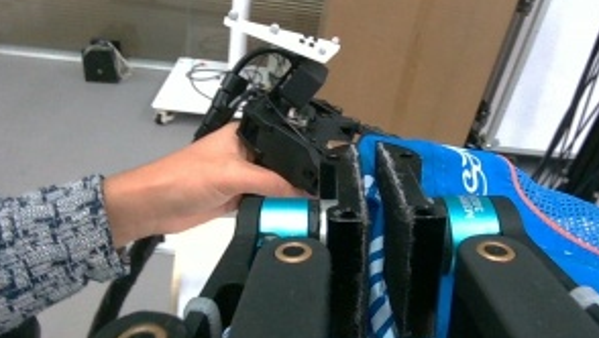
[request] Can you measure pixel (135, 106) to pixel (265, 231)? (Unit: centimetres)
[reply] approx 213.9 cm
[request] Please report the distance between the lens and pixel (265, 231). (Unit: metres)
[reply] Around 0.088 m.
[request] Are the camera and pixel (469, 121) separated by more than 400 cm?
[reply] no
